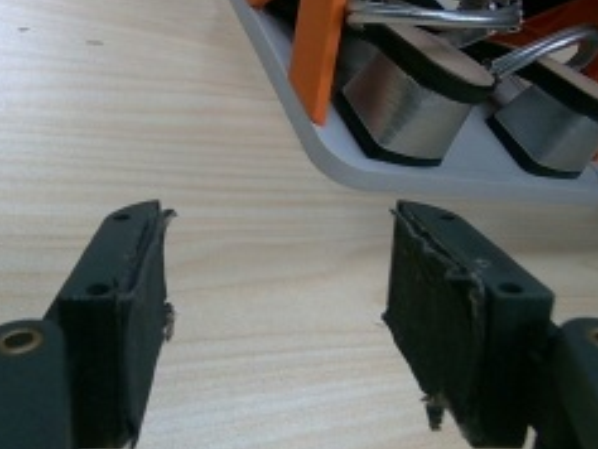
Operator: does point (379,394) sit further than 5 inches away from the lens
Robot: Yes
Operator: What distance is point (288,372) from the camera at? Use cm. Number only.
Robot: 18.6
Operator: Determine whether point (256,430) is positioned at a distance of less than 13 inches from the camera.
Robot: Yes
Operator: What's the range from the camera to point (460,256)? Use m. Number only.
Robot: 0.085
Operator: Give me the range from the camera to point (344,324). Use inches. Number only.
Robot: 8.4
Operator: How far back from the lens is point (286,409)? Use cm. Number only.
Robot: 17.6
